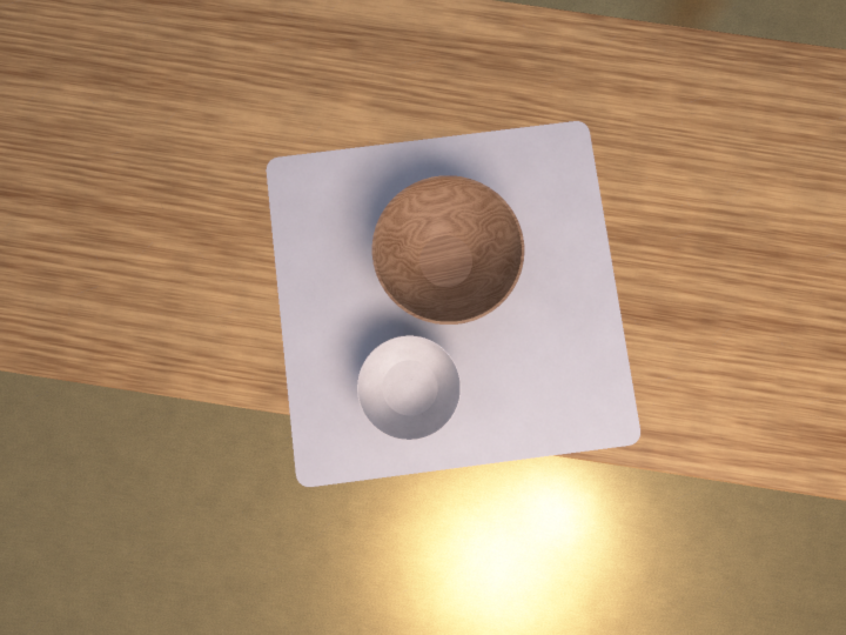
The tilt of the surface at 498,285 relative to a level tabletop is 54 degrees.
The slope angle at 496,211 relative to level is 60 degrees.
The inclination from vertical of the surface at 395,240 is 41 degrees.
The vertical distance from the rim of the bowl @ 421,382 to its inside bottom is 4.7 cm.
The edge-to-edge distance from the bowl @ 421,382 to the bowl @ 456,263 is 2.2 cm.
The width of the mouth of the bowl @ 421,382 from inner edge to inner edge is 11.9 cm.
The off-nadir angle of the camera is 7 degrees.
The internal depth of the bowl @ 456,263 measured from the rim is 6.5 cm.
